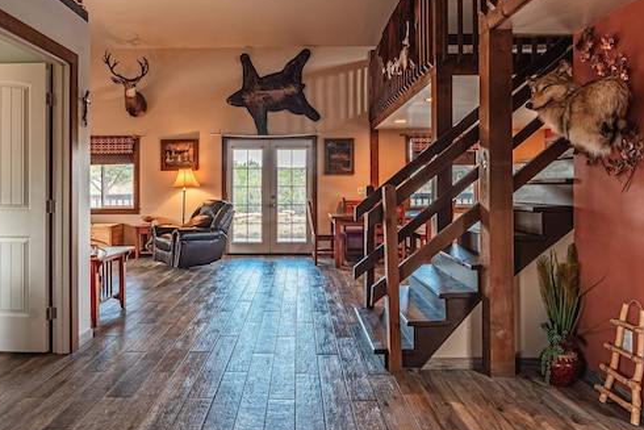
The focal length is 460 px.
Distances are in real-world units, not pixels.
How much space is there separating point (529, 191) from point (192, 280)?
13.5ft

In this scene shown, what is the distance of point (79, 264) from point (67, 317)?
37cm

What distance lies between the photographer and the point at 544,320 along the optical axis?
3.10 m

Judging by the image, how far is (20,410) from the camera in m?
2.35

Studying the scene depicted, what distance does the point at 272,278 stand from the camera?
610 cm

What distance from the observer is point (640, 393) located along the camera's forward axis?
2.41 meters

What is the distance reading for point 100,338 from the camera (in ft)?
11.6

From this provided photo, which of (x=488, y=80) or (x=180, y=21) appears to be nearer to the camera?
(x=488, y=80)

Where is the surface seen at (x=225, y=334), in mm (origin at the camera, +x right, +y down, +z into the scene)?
(-778, 956, 3684)

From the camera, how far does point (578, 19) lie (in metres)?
2.71

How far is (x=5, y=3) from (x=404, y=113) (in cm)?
500

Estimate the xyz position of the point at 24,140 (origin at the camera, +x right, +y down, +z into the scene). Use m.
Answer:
(-2.10, -0.53, 3.11)

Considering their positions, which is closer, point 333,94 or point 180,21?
point 180,21

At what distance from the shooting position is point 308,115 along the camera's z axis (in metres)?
8.15

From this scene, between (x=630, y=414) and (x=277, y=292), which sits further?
(x=277, y=292)

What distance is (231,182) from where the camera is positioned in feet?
26.8

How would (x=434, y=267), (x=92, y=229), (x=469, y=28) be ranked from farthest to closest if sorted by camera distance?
1. (x=92, y=229)
2. (x=469, y=28)
3. (x=434, y=267)

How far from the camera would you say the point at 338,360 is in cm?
317

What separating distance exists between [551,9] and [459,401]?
7.20 feet

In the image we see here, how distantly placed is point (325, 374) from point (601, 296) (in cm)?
168

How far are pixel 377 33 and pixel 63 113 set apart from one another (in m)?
5.21

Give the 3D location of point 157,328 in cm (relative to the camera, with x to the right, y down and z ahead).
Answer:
(-140, 95, 384)

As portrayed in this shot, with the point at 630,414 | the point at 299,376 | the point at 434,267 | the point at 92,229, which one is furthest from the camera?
the point at 92,229
